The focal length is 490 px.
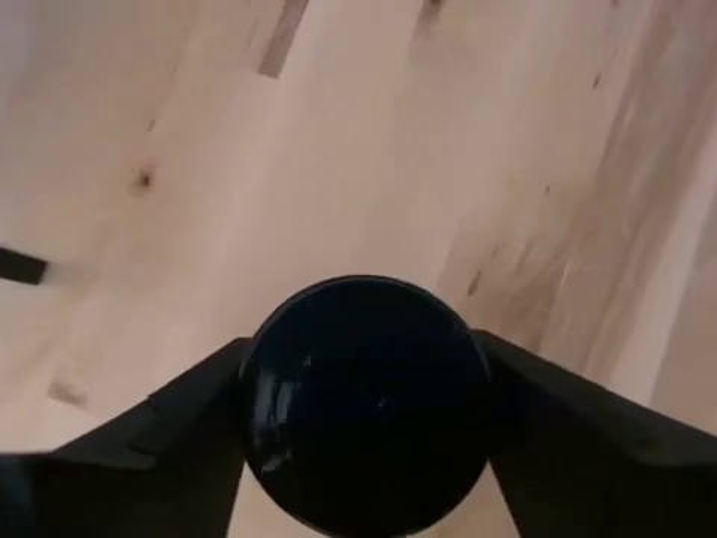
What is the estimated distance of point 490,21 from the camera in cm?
20.3

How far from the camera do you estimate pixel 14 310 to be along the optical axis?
18.9 centimetres

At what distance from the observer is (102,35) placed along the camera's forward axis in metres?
0.200

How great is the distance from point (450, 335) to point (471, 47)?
0.158m

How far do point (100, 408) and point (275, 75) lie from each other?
0.507 feet

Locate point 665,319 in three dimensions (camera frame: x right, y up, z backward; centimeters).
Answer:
(11.6, -1.9, -19.4)

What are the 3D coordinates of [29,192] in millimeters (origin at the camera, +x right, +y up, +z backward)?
(-140, 33, -193)

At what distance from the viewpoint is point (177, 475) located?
5.9 centimetres

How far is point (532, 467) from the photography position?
0.248 ft

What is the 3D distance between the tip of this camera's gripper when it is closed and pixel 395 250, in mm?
90

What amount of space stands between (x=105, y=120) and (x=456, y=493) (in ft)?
0.646

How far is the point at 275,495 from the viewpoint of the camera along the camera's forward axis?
79 mm

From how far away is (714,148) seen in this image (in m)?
0.200

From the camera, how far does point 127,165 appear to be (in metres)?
0.195

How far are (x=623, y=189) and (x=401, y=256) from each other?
0.090 metres

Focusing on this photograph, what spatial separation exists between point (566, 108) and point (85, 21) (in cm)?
20.6

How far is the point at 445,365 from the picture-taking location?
0.273 feet

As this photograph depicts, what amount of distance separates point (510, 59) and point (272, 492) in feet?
0.619

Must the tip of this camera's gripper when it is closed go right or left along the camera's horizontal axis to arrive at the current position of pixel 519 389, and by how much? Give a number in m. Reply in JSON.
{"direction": "right", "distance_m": 0.026}

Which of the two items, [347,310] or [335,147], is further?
[335,147]

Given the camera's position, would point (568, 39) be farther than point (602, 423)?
Yes

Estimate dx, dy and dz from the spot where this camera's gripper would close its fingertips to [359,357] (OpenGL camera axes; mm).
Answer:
(0, 5, 27)

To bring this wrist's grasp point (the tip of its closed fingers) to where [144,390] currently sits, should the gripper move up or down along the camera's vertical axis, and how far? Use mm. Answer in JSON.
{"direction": "down", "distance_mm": 29}

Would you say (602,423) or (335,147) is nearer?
(602,423)

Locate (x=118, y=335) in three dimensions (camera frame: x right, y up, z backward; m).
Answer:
(-0.098, -0.027, -0.189)
